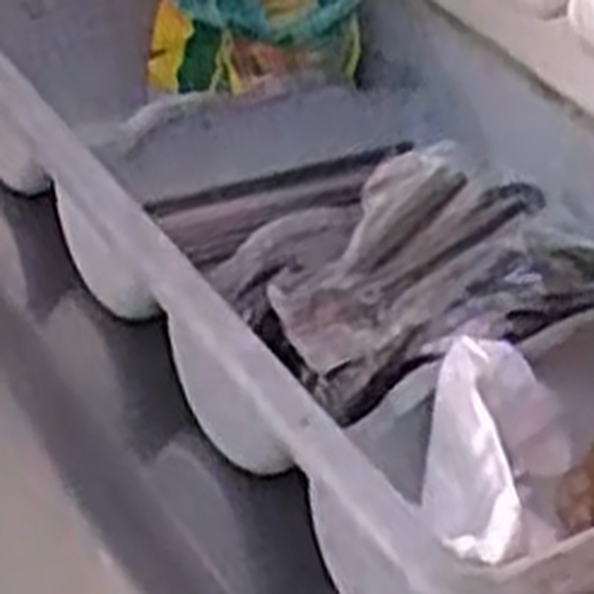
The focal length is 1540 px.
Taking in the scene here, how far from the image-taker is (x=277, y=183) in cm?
86.6

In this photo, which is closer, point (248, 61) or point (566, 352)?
point (566, 352)

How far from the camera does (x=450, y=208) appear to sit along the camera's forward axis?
2.498ft

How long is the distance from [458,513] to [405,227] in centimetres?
19.3

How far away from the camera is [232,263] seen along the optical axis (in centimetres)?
74.5

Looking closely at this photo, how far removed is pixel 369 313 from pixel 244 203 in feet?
0.49

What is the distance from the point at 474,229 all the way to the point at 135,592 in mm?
245

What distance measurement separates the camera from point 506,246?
754 mm

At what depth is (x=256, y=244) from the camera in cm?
74.3

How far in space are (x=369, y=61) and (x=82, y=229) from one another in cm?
23.5

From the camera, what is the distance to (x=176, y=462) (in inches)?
29.76

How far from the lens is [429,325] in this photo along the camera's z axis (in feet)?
2.33

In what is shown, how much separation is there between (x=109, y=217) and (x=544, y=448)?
8.94 inches

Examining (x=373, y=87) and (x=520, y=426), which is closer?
(x=520, y=426)

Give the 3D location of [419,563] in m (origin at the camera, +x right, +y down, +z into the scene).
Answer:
(0.042, 0.092, 0.535)

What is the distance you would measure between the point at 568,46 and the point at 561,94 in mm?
48

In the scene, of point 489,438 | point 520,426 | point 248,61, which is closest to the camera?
point 489,438

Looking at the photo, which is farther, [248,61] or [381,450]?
[248,61]

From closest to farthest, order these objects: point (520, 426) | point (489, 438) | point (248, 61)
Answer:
point (489, 438) < point (520, 426) < point (248, 61)

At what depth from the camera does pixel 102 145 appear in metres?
0.84

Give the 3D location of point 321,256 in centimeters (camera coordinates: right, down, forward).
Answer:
(1.2, -2.0, 73.6)

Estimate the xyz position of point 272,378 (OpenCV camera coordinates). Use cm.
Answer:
(-0.9, 3.0, 57.8)

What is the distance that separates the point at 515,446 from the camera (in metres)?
0.69
